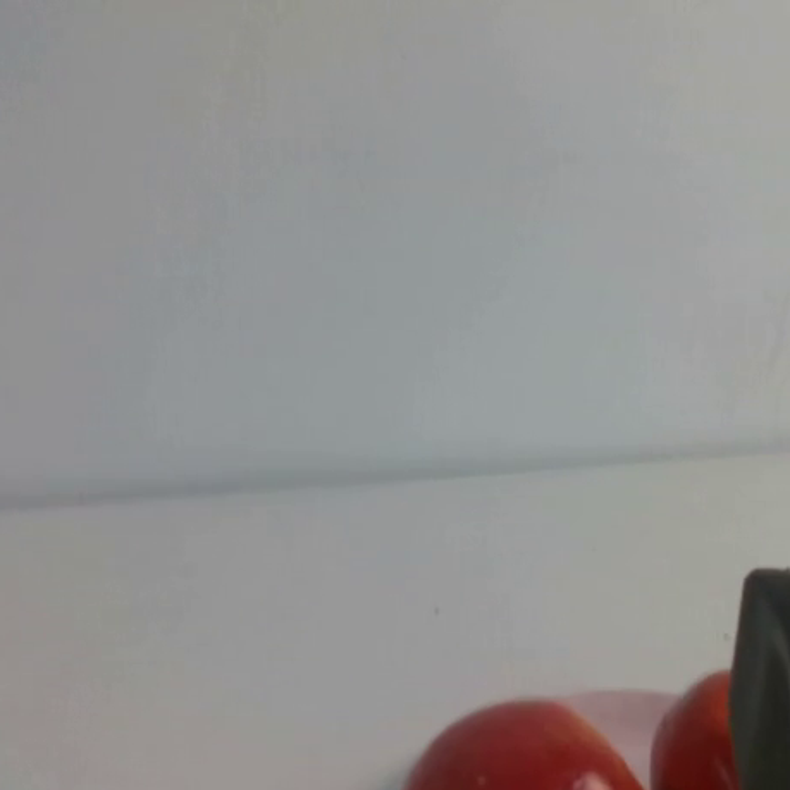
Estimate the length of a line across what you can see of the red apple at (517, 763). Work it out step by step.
Actual size ~ 6.6 cm
Opposite edges: (417, 763), (625, 763)
Apparent size = 625 - 417 = 208 px
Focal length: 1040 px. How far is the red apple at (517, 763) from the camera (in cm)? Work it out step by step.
Distance from the camera = focal length * actual size / apparent size = 1040 * 6.6 / 208 = 33.0 cm
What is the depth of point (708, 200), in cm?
73.9
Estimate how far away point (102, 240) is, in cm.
72.3
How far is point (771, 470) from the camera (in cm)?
76.7
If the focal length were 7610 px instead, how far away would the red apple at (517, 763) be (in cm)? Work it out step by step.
Distance from the camera = focal length * actual size / apparent size = 7610 * 6.6 / 208 = 241.5 cm
